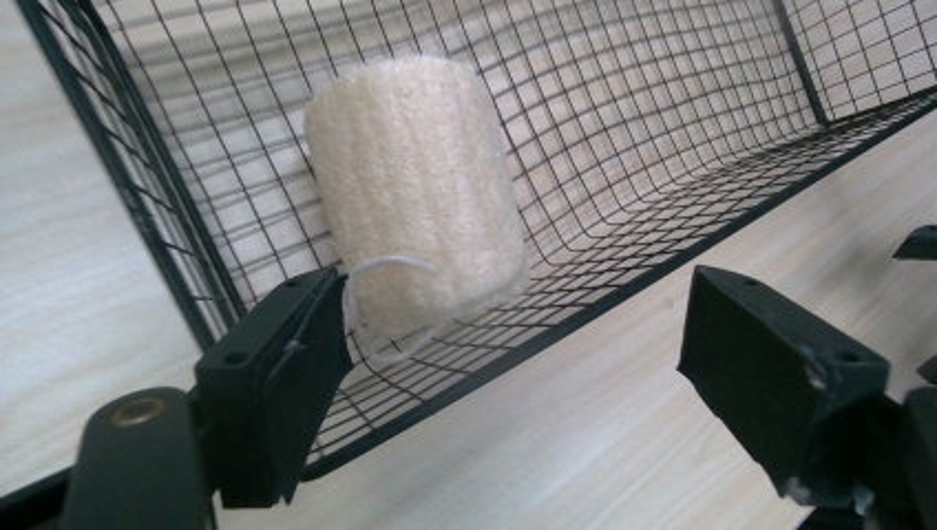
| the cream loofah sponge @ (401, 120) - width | 2.3 in |
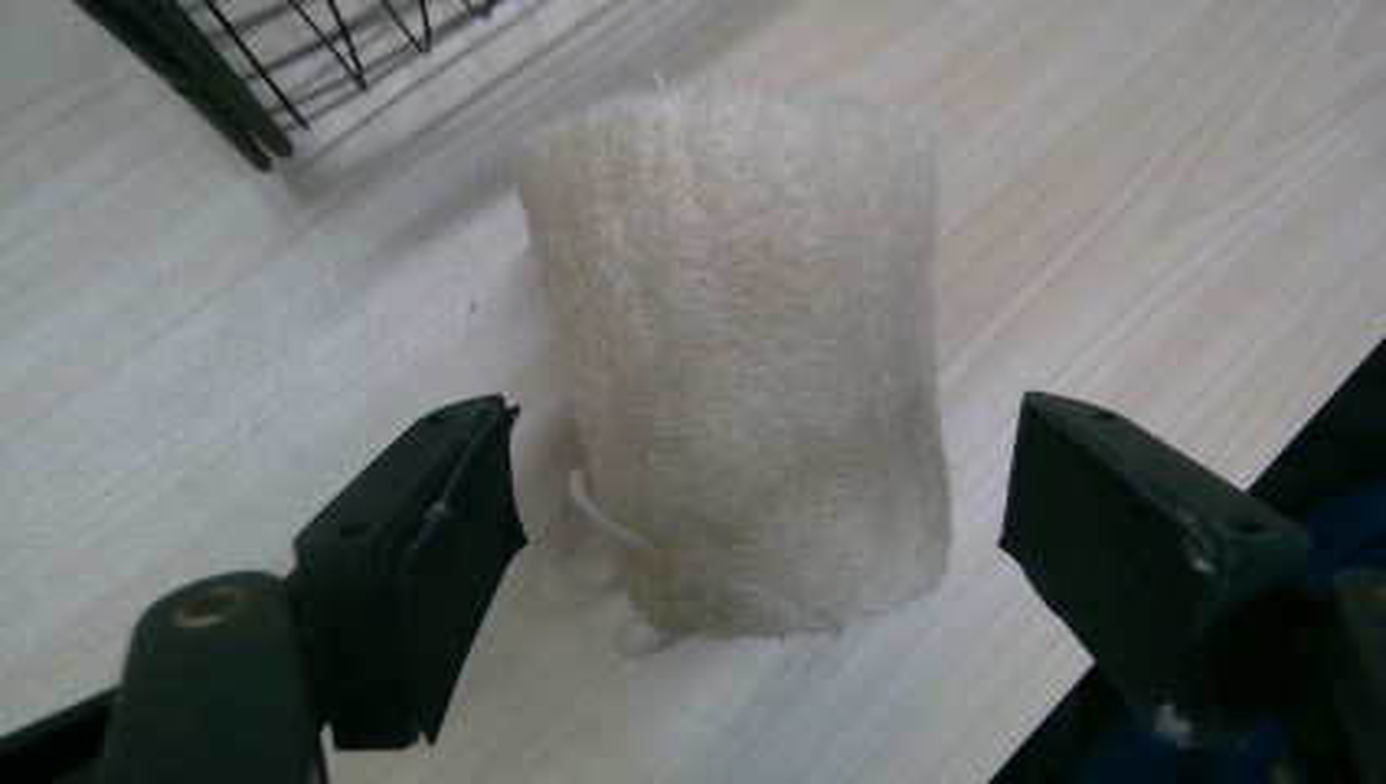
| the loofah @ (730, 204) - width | 2.1 in |
